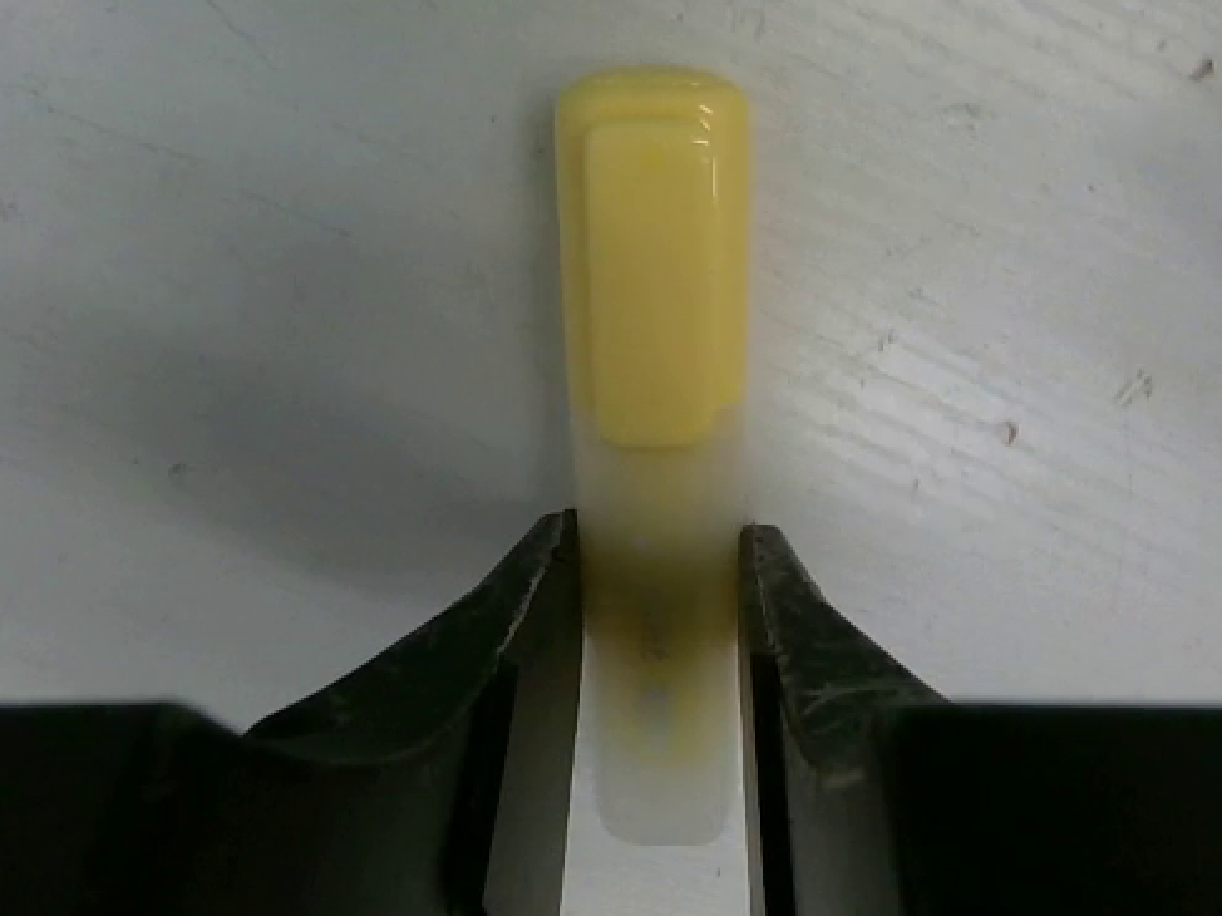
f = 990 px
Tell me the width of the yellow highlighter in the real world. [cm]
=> Approximately 2.4 centimetres.
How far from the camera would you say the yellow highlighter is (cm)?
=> Approximately 11.7 centimetres.
